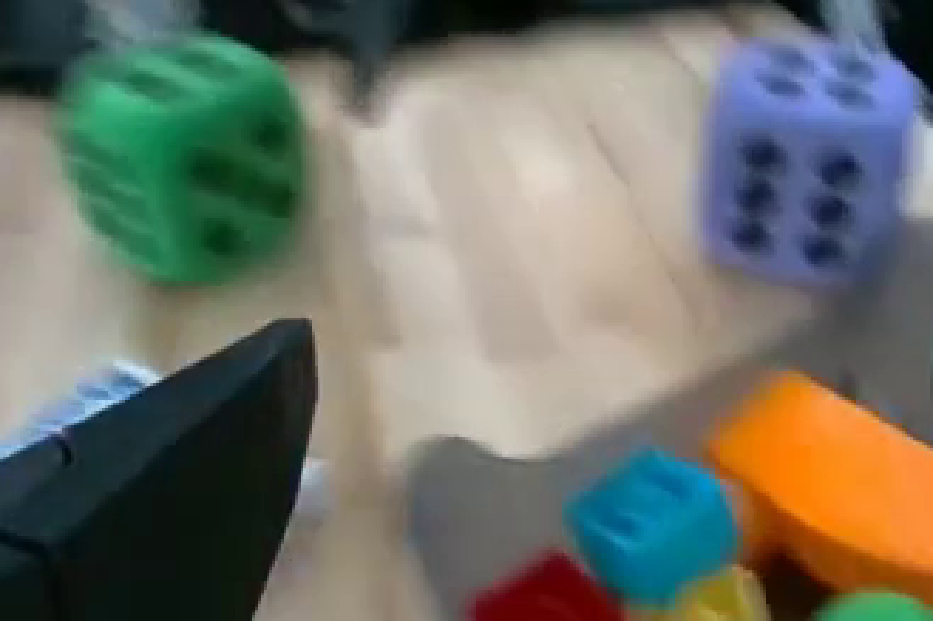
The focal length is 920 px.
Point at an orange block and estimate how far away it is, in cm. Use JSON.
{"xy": [857, 491], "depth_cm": 23.9}
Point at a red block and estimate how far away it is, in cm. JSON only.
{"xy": [548, 613], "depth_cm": 24.5}
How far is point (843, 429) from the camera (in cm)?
25.4
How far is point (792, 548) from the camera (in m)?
0.248
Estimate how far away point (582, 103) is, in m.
0.531
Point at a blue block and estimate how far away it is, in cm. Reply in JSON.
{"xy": [656, 528], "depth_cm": 22.9}
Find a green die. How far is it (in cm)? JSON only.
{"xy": [182, 131], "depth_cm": 35.6}
